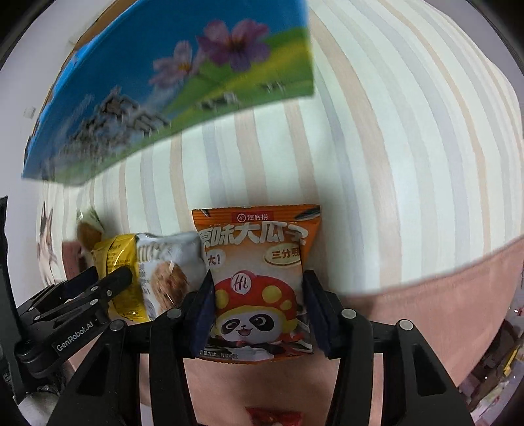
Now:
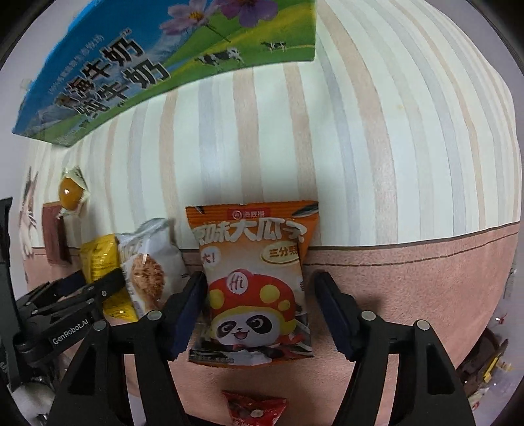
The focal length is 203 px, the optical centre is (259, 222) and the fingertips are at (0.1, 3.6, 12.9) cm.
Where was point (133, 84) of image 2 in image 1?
[135, 133]
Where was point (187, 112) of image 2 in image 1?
[193, 151]
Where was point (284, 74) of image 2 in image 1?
[284, 110]
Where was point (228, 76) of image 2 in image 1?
[229, 118]
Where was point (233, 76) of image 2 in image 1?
[234, 116]
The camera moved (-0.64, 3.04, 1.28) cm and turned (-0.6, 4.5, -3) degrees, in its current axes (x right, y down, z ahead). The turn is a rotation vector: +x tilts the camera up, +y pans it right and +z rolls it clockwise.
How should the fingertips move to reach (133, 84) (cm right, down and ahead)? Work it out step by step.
Same point in image 1: (135, 133)
Lens distortion: too large to triangulate
Depth by eye ≈ 12.3 cm
Right of the camera ≈ -11.3 cm
Down from the camera ≈ -12.3 cm
From the fingertips = (right, down, depth) - fingertips = (-11.3, -12.3, 12.3) - (0.1, 3.6, 12.9) = (-11.4, -15.9, -0.6) cm
Between the fingers? no
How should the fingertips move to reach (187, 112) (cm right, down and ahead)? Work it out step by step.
Same point in image 1: (193, 151)
Lens distortion: too large to triangulate
Depth by eye ≈ 14.3 cm
Right of the camera ≈ -6.0 cm
Down from the camera ≈ -9.2 cm
From the fingertips = (right, down, depth) - fingertips = (-6.0, -9.2, 14.3) - (0.1, 3.6, 12.9) = (-6.1, -12.8, 1.4) cm
Between the fingers? no
